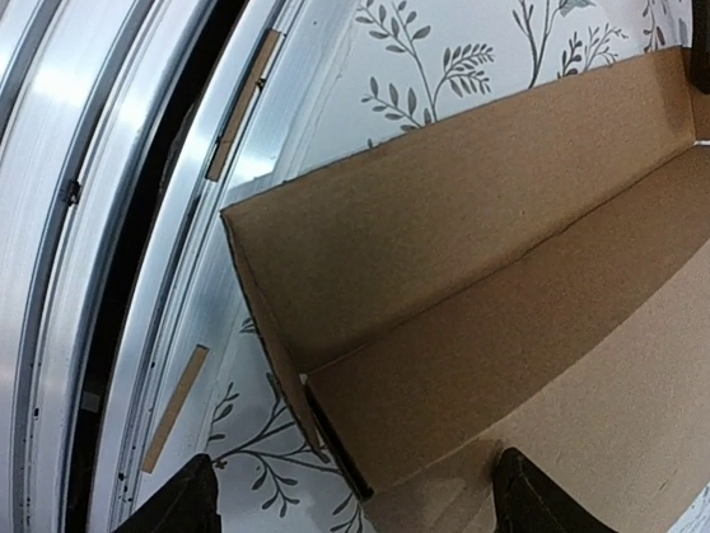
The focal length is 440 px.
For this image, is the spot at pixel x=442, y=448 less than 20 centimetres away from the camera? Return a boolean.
true
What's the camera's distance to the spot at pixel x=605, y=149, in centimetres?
16.5 centimetres
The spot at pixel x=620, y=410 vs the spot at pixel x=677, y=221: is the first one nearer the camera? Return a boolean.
true
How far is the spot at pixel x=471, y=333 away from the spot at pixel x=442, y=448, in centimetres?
4.4 centimetres
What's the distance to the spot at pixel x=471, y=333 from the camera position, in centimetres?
12.8 centimetres
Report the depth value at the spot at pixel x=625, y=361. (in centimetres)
10.8 centimetres
